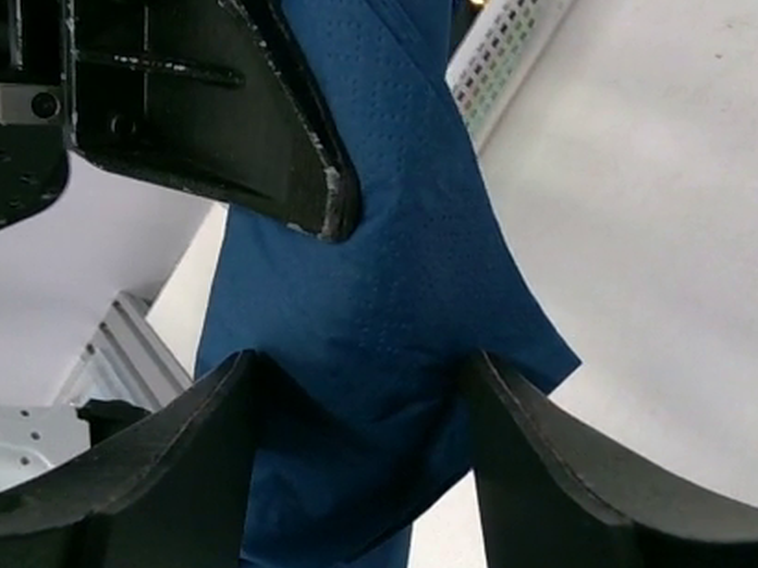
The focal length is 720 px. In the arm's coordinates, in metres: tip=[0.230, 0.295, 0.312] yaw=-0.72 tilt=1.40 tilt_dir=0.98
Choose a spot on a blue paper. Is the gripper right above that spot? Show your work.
Blue paper: at (370, 250)
Going straight down, the gripper lands at: (361, 371)
Offset right in the image ~ 0.021 m
Offset up in the image ~ 0.011 m
Image right, in the arm's axes = (cos(yaw), sin(yaw)) = (cos(-0.72), sin(-0.72)) = (0.752, -0.659)
Image up, in the arm's axes = (-sin(yaw), cos(yaw)) = (0.659, 0.752)
Move = offset right * image right + offset up * image up = 0.021 * (0.752, -0.659) + 0.011 * (0.659, 0.752) = (0.023, -0.006) m
New position = tip + move = (0.230, 0.295) + (0.023, -0.006) = (0.253, 0.289) m
Distance to move = sqrt(0.023**2 + (-0.006)**2) = 0.024 m
Lined up (within 0.02 m)? 0.024 >= 0.02, so no
